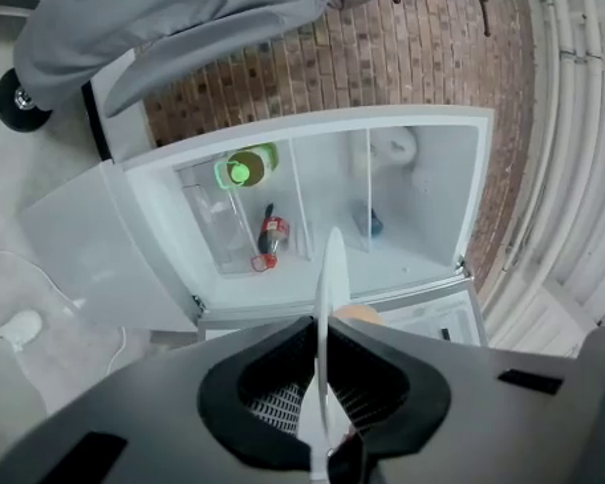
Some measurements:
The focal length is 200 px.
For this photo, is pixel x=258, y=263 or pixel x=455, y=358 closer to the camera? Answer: pixel x=455, y=358
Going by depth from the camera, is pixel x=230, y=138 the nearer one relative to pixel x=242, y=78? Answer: yep
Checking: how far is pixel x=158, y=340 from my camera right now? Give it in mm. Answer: about 942 mm
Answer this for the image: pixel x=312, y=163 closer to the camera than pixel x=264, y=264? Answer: nope
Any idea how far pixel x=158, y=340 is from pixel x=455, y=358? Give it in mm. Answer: about 1325 mm
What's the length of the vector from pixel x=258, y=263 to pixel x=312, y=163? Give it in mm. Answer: about 431 mm
